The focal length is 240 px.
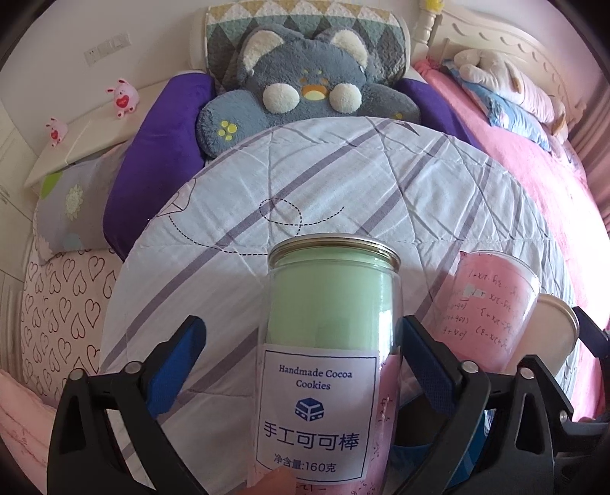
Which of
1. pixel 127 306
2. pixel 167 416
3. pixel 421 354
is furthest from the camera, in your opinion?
pixel 127 306

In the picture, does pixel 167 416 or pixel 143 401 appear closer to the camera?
pixel 143 401

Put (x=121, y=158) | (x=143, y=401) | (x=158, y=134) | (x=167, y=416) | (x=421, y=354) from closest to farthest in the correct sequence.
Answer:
(x=143, y=401), (x=421, y=354), (x=167, y=416), (x=158, y=134), (x=121, y=158)

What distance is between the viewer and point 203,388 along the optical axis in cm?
11.5

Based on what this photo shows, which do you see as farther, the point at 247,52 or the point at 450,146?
the point at 247,52

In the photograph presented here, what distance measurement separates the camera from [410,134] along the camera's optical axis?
8.47 inches

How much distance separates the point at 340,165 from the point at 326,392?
168 millimetres

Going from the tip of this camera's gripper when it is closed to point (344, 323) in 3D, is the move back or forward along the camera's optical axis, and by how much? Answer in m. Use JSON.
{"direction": "back", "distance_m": 0.051}

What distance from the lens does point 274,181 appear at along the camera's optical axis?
0.176 meters

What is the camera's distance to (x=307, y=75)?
0.502m

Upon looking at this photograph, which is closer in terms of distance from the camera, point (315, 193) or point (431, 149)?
point (315, 193)

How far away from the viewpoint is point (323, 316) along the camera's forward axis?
3.19 inches

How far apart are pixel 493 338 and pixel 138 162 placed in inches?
22.21

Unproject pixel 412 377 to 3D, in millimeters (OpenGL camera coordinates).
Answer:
(72, -81, -121)

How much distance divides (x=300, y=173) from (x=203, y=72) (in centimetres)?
70.1

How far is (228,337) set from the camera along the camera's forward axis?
5.09 inches

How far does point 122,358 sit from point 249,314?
10.3cm

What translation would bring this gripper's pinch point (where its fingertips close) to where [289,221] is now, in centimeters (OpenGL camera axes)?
(-0.7, 5.5, -3.2)

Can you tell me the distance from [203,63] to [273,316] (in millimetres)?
815

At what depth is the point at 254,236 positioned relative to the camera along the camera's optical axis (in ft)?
0.515

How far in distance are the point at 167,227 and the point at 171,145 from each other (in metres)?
0.365

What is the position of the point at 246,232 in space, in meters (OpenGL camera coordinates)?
(-0.037, 0.013, -0.158)

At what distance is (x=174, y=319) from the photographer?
13.1 centimetres

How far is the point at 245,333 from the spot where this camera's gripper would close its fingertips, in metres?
0.035

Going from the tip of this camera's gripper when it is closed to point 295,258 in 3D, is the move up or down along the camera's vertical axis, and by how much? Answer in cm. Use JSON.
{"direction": "up", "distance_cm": 3.2}

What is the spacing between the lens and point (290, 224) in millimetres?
162

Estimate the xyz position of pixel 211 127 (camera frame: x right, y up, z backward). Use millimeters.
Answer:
(-222, 307, -499)
